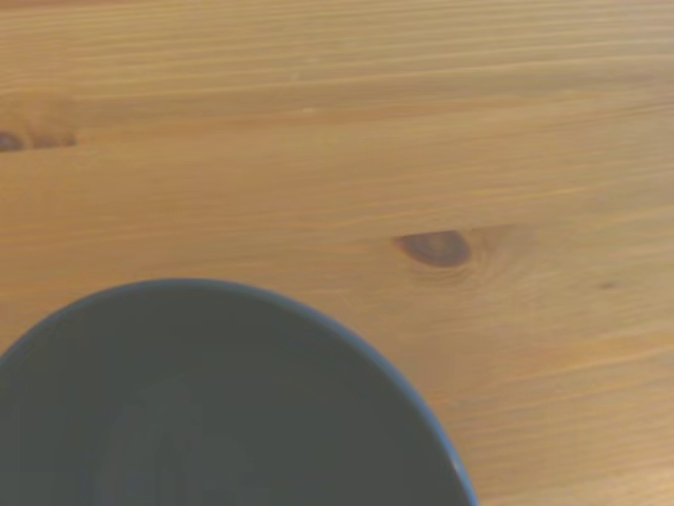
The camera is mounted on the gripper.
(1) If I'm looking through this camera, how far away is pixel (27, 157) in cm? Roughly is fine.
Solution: About 23 cm
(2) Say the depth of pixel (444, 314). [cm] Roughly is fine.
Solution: About 23 cm
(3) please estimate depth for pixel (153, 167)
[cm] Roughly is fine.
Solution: About 23 cm
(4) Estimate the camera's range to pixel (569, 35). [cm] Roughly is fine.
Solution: About 26 cm
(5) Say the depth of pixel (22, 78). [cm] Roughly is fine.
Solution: About 24 cm
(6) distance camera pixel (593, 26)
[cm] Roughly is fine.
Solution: About 27 cm
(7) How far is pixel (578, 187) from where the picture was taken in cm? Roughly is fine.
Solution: About 25 cm
